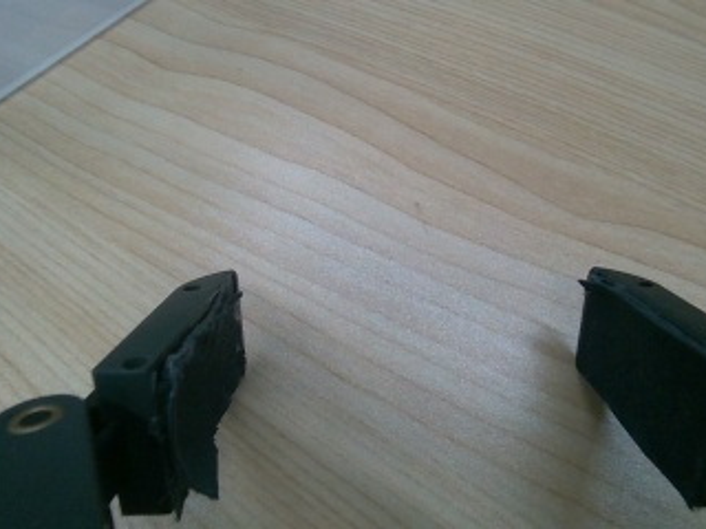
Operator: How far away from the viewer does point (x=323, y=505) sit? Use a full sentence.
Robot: The distance from the camera to point (x=323, y=505) is 4 inches.
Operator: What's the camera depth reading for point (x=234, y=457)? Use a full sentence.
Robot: The depth at point (x=234, y=457) is 4 inches.
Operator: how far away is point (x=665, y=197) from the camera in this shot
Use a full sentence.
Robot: The distance from the camera to point (x=665, y=197) is 5 inches.
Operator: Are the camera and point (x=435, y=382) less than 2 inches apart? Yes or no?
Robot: no
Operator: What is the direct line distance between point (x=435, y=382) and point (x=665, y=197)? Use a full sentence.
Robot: The distance of point (x=435, y=382) from point (x=665, y=197) is about 3 inches.
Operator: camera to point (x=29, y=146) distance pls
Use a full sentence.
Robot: Point (x=29, y=146) is at a depth of 6 inches.
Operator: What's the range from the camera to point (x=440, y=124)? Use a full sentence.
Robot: Point (x=440, y=124) is at a depth of 5 inches.
